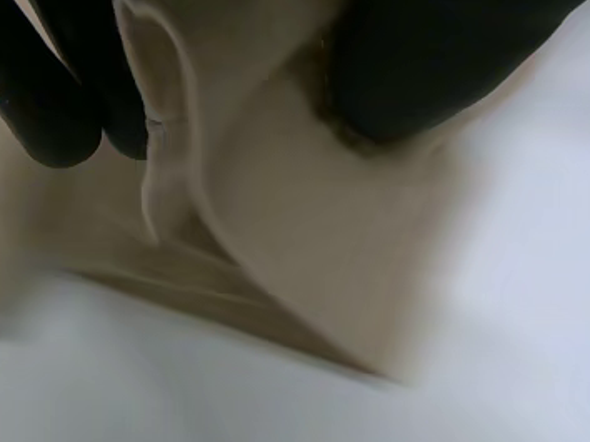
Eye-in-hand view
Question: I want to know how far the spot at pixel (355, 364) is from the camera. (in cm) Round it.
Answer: about 19 centimetres

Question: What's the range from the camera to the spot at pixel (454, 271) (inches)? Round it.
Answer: about 8 inches

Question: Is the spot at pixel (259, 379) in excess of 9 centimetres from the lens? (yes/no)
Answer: yes

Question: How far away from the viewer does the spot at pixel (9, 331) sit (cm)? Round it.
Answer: about 22 centimetres

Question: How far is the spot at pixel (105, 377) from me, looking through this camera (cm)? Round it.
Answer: about 21 centimetres

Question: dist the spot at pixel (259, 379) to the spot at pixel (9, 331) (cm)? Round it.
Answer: about 9 centimetres

